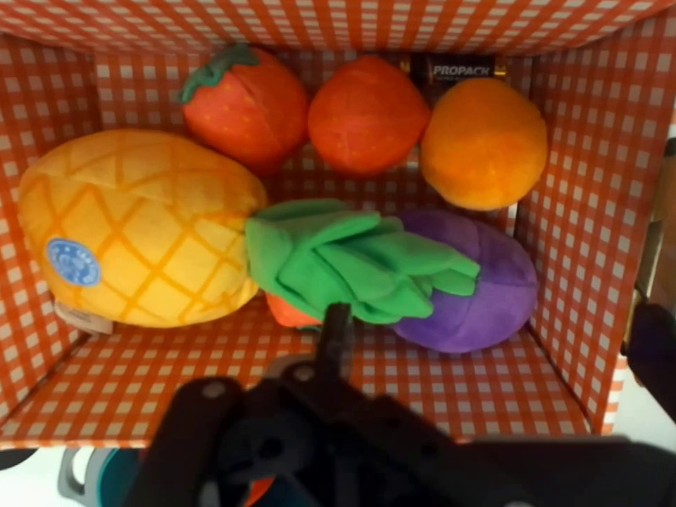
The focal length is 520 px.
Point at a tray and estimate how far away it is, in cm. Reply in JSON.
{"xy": [587, 177], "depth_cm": 21.0}
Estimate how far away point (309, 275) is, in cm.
19.5
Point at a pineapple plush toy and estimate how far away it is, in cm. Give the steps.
Pixel: (207, 236)
Edge pixels: (20, 216), (471, 260)
Apparent size = sqrt((471 - 20)^2 + (260 - 216)^2) = 453 px
True size: about 17.3 cm
Depth = focal length * true size / apparent size = 520 * 17.3 / 453 = 19.9 cm
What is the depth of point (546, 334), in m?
0.252
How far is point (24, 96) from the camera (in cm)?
21.3
